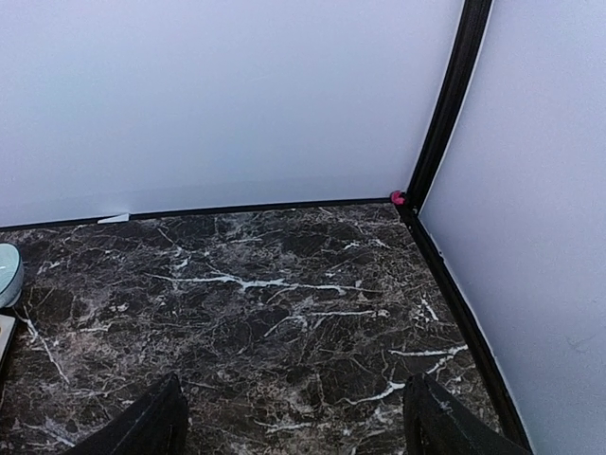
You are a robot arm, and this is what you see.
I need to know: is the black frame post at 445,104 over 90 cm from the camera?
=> no
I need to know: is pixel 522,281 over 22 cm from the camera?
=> yes
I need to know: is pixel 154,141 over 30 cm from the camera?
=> yes
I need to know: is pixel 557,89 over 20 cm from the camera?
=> yes
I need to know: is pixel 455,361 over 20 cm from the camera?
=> yes
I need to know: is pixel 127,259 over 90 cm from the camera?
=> no
